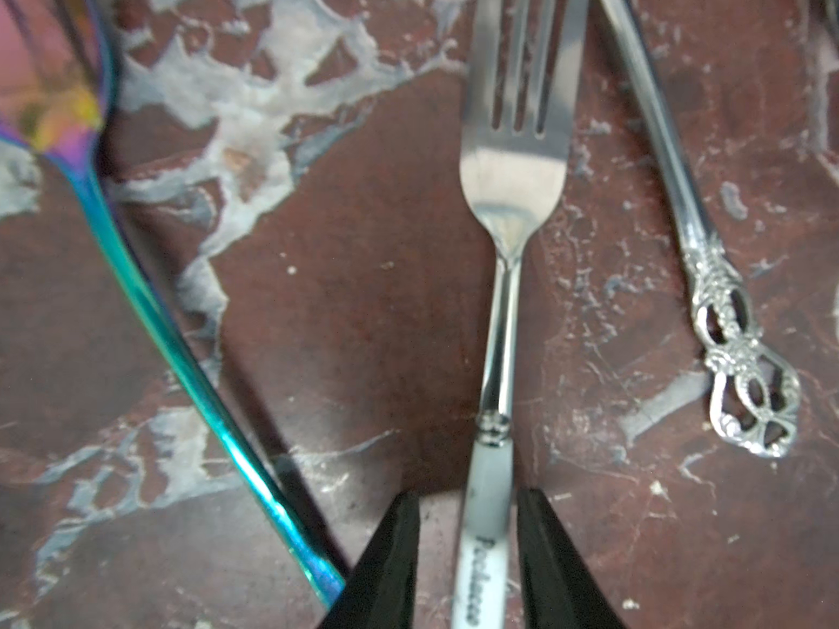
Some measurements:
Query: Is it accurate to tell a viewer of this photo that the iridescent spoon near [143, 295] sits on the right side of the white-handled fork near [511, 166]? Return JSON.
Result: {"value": "no"}
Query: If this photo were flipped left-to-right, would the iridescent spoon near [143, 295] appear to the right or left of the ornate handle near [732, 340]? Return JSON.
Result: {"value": "right"}
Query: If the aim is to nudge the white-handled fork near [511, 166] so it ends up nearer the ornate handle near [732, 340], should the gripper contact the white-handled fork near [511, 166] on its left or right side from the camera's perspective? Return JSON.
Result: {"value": "left"}
